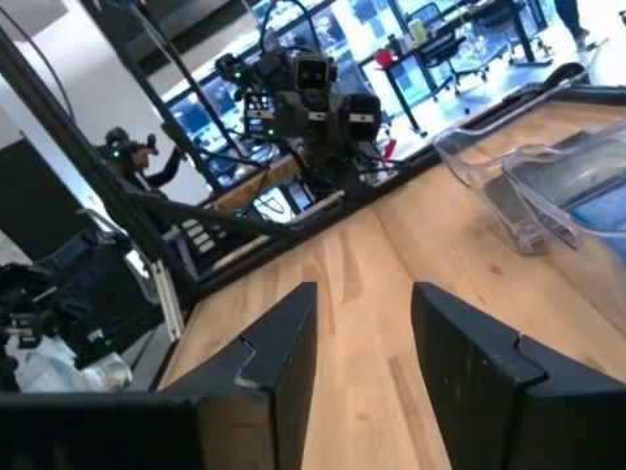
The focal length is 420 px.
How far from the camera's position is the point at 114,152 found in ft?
2.511

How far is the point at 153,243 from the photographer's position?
762 mm

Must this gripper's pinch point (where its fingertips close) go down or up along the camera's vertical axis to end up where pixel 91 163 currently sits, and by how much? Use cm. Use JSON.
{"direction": "up", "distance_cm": 13.4}

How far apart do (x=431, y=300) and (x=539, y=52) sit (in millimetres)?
4178

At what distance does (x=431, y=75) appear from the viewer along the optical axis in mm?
3621

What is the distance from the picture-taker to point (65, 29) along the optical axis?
330.6 centimetres

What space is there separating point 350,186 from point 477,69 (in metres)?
3.467

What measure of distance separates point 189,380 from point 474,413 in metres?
0.048

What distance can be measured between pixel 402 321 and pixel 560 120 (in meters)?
0.426

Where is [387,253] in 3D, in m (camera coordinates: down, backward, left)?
(0.025, -0.556, -0.099)

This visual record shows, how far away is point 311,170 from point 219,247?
0.256 meters

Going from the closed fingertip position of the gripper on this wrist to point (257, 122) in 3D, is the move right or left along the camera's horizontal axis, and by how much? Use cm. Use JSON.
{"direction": "left", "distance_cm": 9.0}

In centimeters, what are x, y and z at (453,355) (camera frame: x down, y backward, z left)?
(2.3, -8.1, -2.7)

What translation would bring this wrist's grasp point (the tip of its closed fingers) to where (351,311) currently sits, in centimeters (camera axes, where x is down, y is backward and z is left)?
(6.8, -37.5, -2.8)

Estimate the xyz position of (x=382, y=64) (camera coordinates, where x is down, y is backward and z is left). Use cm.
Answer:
(-143.3, -355.2, -58.9)

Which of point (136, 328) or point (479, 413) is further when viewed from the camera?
point (136, 328)

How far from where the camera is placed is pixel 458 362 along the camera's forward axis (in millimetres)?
78

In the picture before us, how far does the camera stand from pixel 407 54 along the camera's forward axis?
354.6cm

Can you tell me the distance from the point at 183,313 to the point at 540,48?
3.846 metres

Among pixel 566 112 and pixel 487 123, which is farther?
pixel 487 123

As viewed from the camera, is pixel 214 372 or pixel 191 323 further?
pixel 191 323

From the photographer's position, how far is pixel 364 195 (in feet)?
2.485

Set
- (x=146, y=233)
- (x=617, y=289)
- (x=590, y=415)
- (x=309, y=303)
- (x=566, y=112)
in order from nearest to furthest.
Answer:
(x=590, y=415) < (x=309, y=303) < (x=617, y=289) < (x=566, y=112) < (x=146, y=233)

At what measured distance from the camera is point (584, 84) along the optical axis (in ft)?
2.173

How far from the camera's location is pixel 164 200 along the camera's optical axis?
0.758m

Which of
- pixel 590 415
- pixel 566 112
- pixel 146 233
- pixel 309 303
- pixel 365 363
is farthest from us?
pixel 146 233

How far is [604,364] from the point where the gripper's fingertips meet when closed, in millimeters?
235
